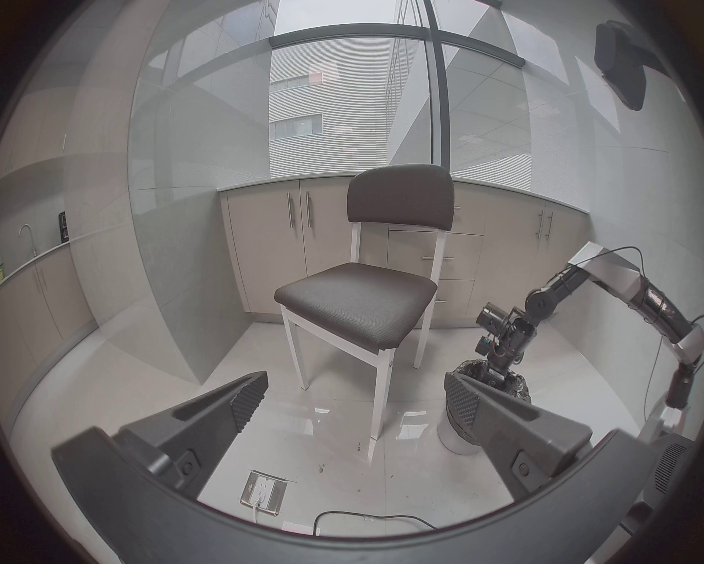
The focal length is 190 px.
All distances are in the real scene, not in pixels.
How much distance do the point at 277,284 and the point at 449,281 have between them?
2.821 ft

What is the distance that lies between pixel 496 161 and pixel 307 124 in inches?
52.15

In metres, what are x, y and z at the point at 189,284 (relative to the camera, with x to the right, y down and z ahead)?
(-0.647, 0.011, 0.616)

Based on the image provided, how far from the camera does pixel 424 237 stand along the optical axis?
78.6 centimetres

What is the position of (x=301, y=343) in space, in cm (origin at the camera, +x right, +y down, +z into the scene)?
(-26.5, 32.4, 96.3)

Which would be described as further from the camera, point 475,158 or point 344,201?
point 475,158

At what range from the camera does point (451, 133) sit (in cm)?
94.4

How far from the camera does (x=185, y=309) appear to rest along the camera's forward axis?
1.947ft

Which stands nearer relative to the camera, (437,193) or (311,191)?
(437,193)

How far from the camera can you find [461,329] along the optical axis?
3.358ft

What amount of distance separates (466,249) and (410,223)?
1.287 feet

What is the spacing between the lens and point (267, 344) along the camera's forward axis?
0.932 metres

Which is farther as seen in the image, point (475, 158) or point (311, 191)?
point (475, 158)

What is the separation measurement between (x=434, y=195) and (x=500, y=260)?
57.9cm

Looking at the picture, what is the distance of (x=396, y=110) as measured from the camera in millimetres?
965

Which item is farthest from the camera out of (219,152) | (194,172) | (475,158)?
(475,158)

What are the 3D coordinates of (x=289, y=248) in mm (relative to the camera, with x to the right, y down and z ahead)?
(-289, -155, 849)

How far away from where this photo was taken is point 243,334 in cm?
99.6

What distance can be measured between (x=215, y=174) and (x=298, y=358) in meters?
0.888

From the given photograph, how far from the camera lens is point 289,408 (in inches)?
24.02

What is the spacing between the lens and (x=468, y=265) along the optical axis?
0.818 m

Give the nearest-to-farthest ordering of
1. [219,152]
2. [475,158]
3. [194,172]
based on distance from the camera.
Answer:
[194,172] → [219,152] → [475,158]

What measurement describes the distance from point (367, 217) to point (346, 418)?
0.726 metres
